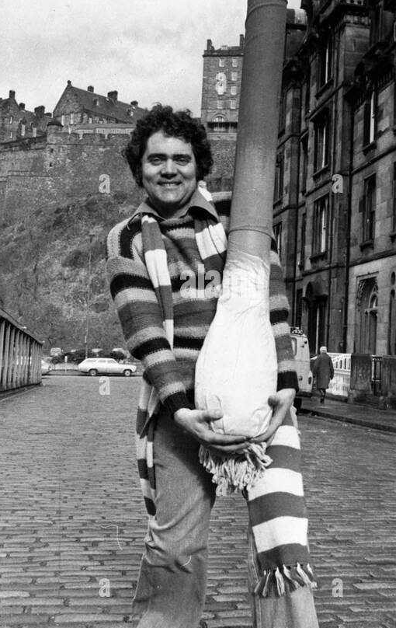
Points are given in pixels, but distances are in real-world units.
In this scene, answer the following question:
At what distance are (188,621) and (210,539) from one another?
3269 mm

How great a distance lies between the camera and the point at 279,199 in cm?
4365

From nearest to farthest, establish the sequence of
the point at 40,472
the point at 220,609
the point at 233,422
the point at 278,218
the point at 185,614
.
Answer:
the point at 233,422, the point at 185,614, the point at 220,609, the point at 40,472, the point at 278,218

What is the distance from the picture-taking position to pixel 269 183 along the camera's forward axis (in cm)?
307

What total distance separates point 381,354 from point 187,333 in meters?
26.3

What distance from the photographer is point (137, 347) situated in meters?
3.08

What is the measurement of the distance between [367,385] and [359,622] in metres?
22.6

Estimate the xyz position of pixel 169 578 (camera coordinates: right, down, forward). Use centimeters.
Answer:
(-10, 91, 322)

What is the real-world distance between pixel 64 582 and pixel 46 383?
40211 mm

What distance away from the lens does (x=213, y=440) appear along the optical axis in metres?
2.78

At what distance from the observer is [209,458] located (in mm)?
2905

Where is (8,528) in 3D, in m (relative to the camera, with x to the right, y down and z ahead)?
(-1.32, 1.50, 6.58)

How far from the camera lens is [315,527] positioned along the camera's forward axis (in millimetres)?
6870

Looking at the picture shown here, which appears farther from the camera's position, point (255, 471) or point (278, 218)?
point (278, 218)

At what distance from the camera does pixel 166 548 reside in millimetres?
3146

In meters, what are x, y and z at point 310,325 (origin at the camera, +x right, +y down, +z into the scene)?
(4.47, 0.45, 37.27)

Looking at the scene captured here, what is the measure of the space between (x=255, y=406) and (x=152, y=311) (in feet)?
1.83

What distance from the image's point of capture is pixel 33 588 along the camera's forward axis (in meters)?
4.87

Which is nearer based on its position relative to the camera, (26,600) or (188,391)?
(188,391)

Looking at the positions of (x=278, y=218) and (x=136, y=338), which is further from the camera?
(x=278, y=218)

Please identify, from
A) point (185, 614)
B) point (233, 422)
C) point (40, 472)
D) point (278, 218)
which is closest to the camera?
point (233, 422)

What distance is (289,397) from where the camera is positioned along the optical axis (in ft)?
9.31

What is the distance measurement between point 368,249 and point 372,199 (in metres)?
1.78
